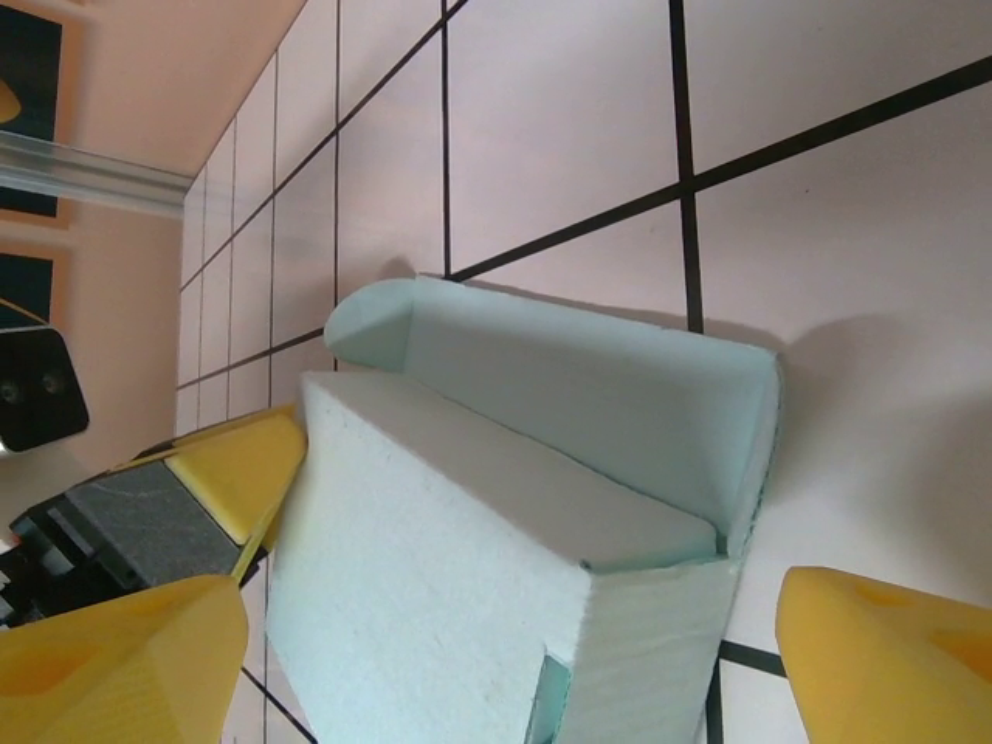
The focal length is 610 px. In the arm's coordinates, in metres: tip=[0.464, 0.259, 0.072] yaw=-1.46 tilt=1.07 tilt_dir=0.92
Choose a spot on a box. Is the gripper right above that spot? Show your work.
Box: pixel (512, 527)
Where the gripper would land: (602, 590)
Gap right in the image ≈ -0.017 m
Gap up in the image ≈ 0.011 m
Image right, in the arm's axes = (cos(yaw), sin(yaw)) = (cos(-1.46), sin(-1.46)) = (0.111, -0.994)
Image up, in the arm's axes = (-sin(yaw), cos(yaw)) = (0.994, 0.111)
Move = gap right × image right + gap up × image up = -0.017 × (0.111, -0.994) + 0.011 × (0.994, 0.111) = (0.009, 0.018) m
New position = tip + move = (0.464, 0.259) + (0.009, 0.018) = (0.473, 0.277) m
Length of the move = √(0.009² + 0.018²) = 0.02012 m
Lined up (within 0.02 m)? 0.02012 ≥ 0.02, so no
